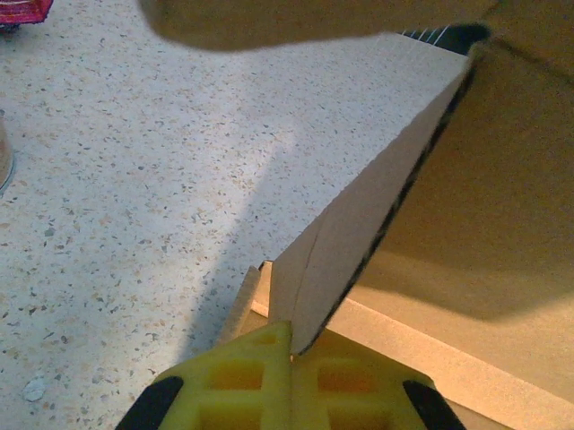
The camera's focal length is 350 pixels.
pixel (283,67) vs pixel (327,367) farther = Pixel (283,67).
pixel (221,162) range from camera = 24 cm.
pixel (65,325)–pixel (409,141) distance = 16 cm.
pixel (46,72) camera depth = 22 cm.
pixel (409,141) distance from lens = 6 cm.
range to pixel (65,325) = 15 cm.
pixel (46,72) → pixel (221,162) length = 13 cm.
pixel (313,247) depth from viewpoint = 10 cm.
